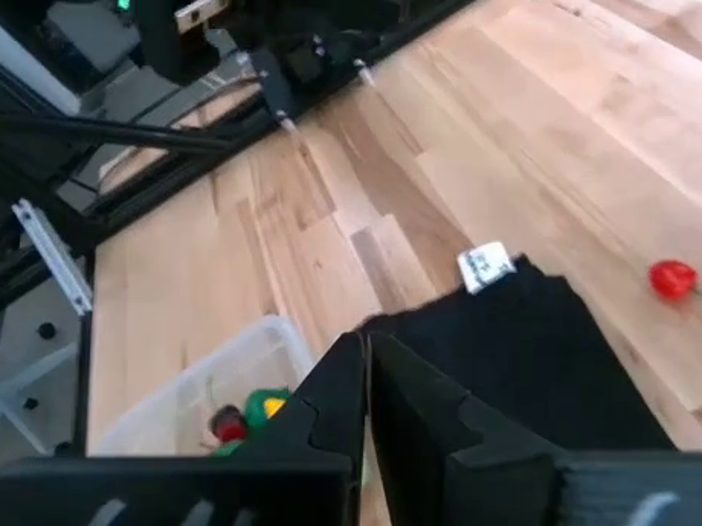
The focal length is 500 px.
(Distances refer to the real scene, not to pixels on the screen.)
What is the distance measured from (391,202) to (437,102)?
0.128 meters

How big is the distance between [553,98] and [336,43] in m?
0.267

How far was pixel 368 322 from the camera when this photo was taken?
361mm

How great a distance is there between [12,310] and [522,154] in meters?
2.558

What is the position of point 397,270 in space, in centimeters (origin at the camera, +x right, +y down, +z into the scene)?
(3.8, 0.7, 41.7)

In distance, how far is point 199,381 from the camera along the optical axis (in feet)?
1.121

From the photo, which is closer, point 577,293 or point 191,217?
point 577,293

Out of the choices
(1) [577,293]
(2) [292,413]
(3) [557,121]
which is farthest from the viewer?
(3) [557,121]

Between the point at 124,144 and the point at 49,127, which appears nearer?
the point at 49,127

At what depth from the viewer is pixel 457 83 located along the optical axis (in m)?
0.518

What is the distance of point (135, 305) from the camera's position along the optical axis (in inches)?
21.38

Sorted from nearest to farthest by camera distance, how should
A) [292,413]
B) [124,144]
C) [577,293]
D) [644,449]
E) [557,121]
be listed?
1. [292,413]
2. [644,449]
3. [577,293]
4. [557,121]
5. [124,144]

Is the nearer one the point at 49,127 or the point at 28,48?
the point at 49,127

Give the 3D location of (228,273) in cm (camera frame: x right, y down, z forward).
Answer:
(-12.8, 1.1, 50.6)

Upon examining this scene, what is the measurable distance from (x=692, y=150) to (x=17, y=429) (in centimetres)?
208.5

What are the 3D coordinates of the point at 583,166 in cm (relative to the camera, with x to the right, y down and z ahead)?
(18.2, -7.5, 39.8)

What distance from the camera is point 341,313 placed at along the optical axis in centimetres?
41.7

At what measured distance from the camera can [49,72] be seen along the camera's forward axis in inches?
127.67

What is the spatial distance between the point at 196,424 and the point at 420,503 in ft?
1.100

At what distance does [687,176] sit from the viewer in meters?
0.359

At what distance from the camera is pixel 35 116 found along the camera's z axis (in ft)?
1.695

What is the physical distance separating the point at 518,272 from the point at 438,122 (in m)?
0.201

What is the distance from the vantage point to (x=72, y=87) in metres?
3.391
